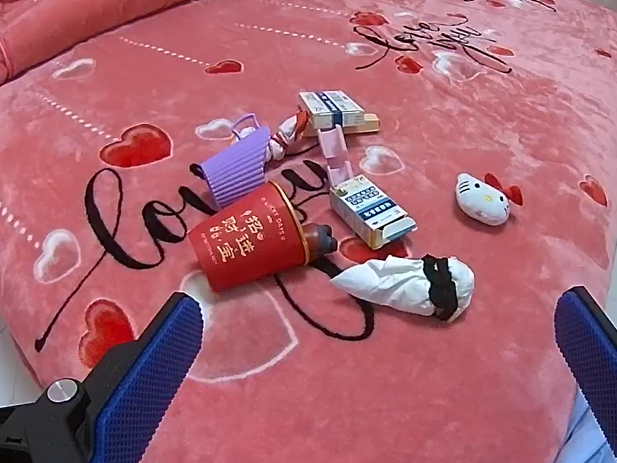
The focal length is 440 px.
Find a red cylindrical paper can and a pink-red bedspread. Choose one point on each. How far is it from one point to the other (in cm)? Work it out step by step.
Red cylindrical paper can: pixel (254, 239), depth ≈ 31.3 cm
Pink-red bedspread: pixel (365, 462), depth ≈ 23.1 cm
Offset across the image ≈ 15.4 cm
Depth offset = 31.3 − 23.1 = 8.2 cm
Straight-line distance = √(offset across the image² + depth offset²) = √(15.4² + 8.2²) = 17.4 cm
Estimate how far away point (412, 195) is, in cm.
43.9
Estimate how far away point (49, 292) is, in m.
0.302
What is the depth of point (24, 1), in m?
0.714
